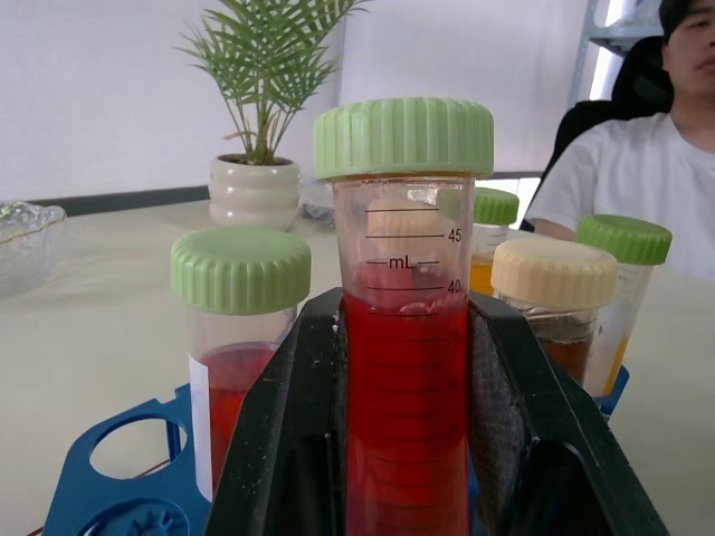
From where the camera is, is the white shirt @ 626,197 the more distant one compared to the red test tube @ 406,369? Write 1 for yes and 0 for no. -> 1
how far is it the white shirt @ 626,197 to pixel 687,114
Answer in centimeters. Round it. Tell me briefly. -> I'd say 18 cm.
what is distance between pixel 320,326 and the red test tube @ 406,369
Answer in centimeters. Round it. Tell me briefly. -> Close to 2 cm.
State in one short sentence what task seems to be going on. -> A gripper is handling a capped tube of liquid near a blue rack.
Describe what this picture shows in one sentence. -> Black gripper jaws are around a green-capped tube of red liquid, with other capped tubes, a blue rack, a potted plant and a seated person in a white shirt behind it.
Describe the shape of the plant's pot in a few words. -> Rounded, with horizontal ridges.
